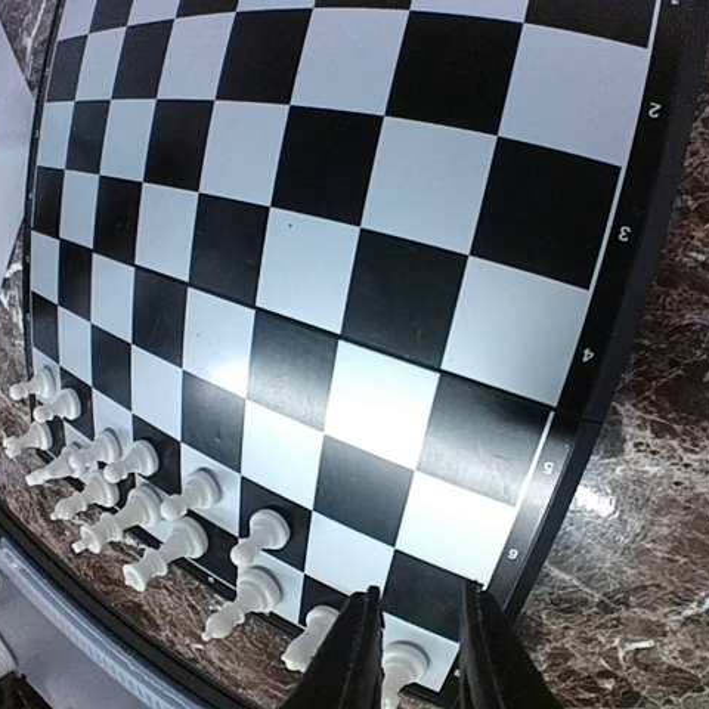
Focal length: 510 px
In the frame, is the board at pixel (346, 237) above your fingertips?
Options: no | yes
yes
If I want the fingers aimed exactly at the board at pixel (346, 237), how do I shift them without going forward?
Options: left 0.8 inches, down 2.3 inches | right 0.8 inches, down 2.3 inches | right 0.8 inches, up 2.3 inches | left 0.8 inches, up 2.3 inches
left 0.8 inches, up 2.3 inches
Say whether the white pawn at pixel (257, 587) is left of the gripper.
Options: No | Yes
Yes
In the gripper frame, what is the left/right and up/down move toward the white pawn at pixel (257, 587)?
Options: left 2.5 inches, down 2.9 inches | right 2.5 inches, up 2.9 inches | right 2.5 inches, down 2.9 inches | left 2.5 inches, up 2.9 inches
left 2.5 inches, down 2.9 inches
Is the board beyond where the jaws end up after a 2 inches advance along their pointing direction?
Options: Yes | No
Yes
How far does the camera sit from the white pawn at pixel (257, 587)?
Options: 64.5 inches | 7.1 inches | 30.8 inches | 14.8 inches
7.1 inches
